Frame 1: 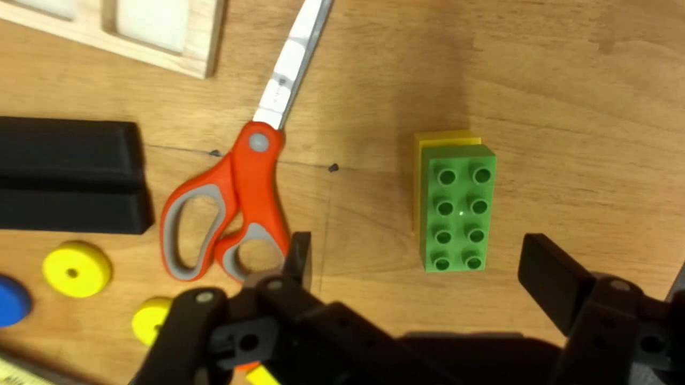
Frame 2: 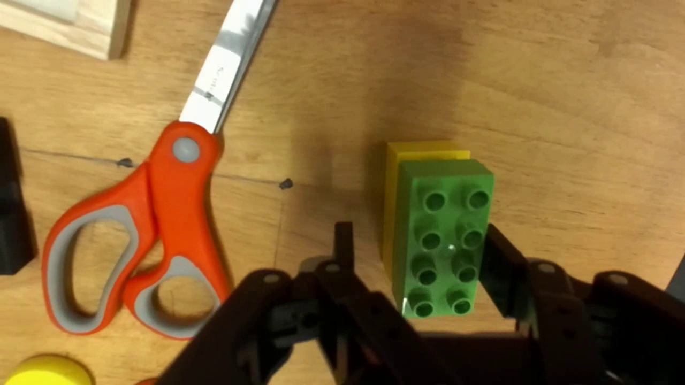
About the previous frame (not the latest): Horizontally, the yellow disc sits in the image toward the left.
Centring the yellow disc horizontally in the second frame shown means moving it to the right.
